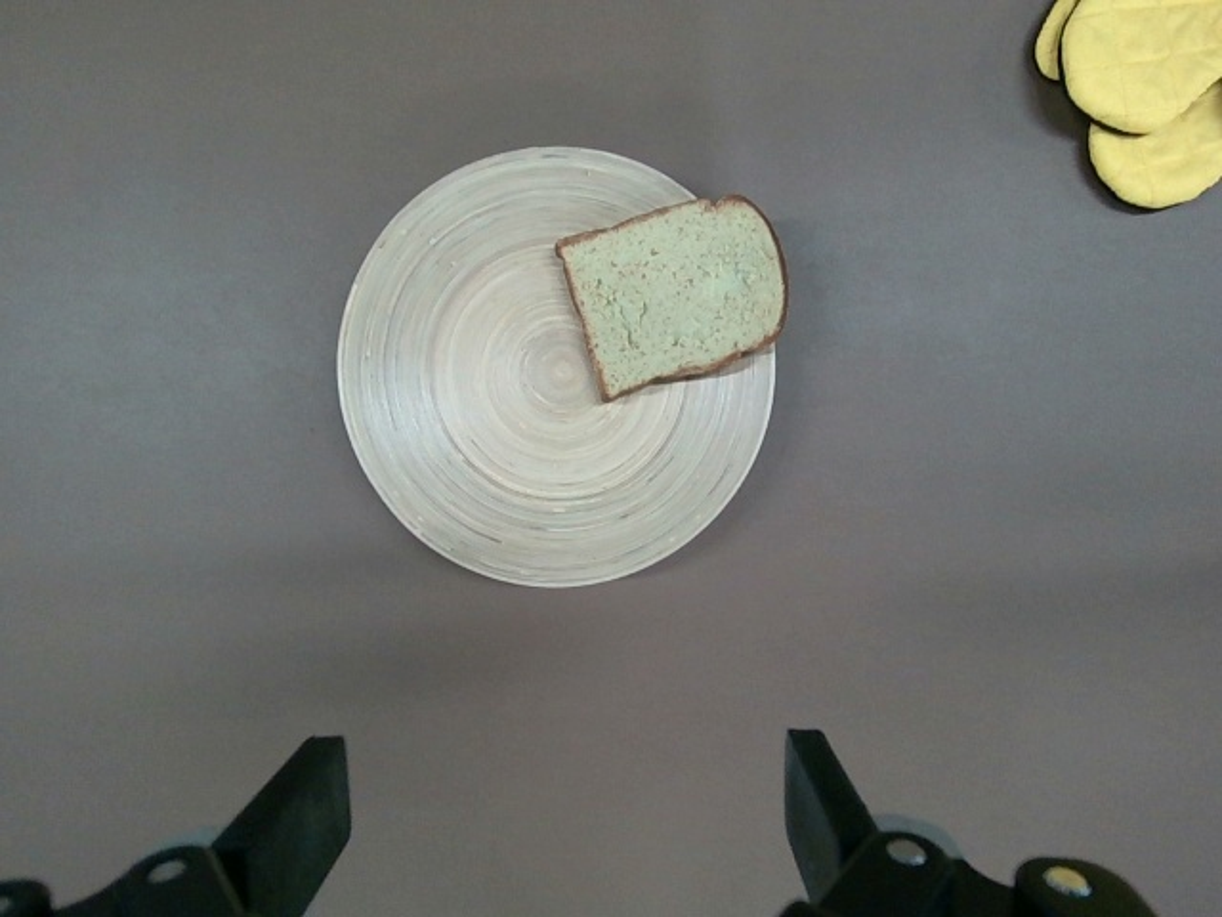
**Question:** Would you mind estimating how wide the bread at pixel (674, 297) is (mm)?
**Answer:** 141 millimetres.

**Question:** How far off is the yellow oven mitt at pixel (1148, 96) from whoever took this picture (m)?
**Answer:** 0.485 metres.

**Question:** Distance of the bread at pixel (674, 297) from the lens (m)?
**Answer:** 0.494 metres.

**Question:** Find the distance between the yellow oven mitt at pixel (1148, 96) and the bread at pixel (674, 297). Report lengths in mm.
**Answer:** 339 millimetres.

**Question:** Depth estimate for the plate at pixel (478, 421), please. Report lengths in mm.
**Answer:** 541 millimetres.

